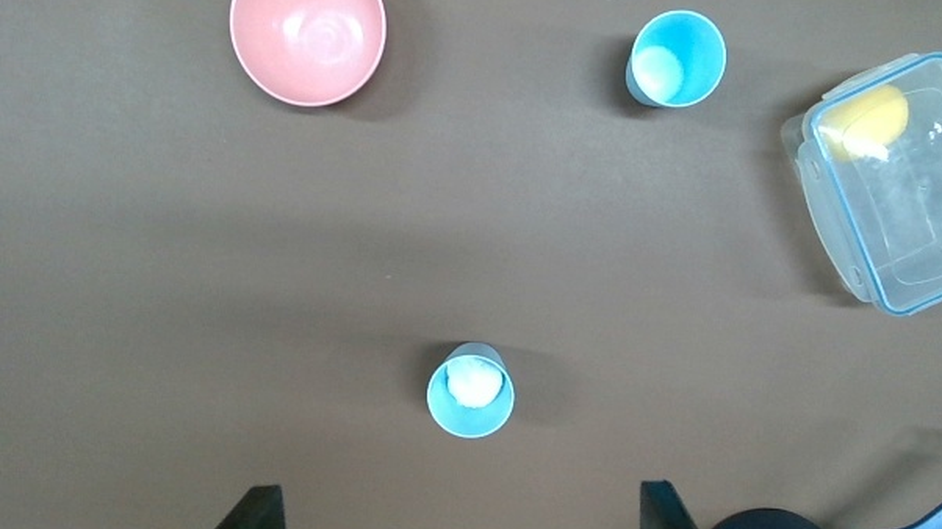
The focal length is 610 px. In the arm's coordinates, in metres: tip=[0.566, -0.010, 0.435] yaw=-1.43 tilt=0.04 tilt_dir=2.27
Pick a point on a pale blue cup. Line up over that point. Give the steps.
Pale blue cup: pixel (470, 388)
Where the gripper would land: (503, 270)
Gap right in the image ≈ -0.033 m
Gap up in the image ≈ -0.110 m
Image right, in the arm's axes = (cos(yaw), sin(yaw)) = (cos(-1.43), sin(-1.43)) = (0.140, -0.990)
Image up, in the arm's axes = (-sin(yaw), cos(yaw)) = (0.990, 0.140)
Move = gap right * image right + gap up * image up = -0.033 * (0.140, -0.990) + (-0.110) * (0.990, 0.140) = (-0.114, 0.017) m
New position = tip + move = (0.566, -0.010) + (-0.114, 0.017) = (0.452, 0.007) m
Distance to move = sqrt((-0.114)^2 + 0.017^2) = 0.115 m
Lined up before the move (within 0.02 m)? 0.115 >= 0.02, so no
